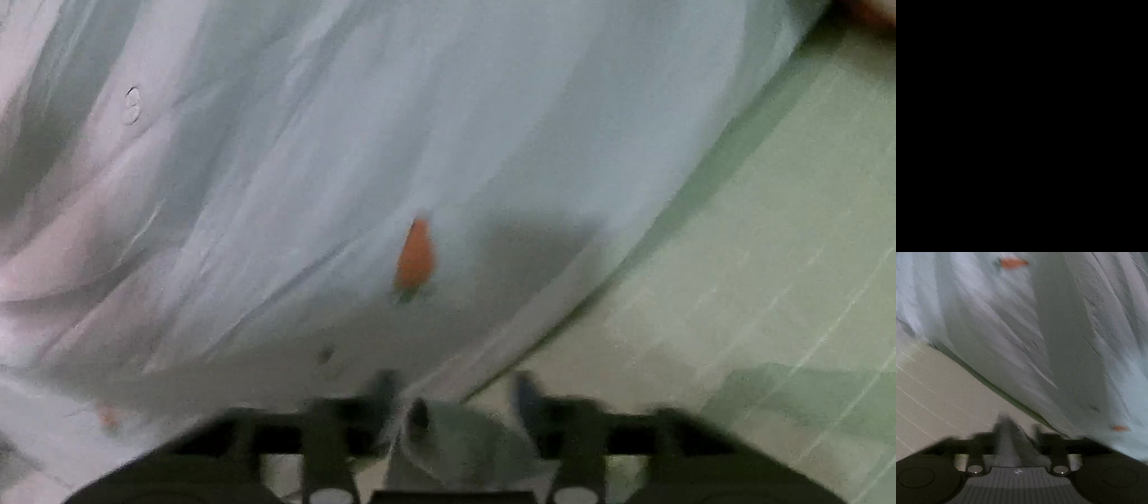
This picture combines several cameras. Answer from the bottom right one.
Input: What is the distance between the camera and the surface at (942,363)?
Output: 14 inches.
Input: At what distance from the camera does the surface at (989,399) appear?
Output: 15 inches.
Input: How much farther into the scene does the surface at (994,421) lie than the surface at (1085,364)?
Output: 2 inches.
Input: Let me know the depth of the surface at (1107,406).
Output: 12 inches.
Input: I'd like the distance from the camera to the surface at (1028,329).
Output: 11 inches.
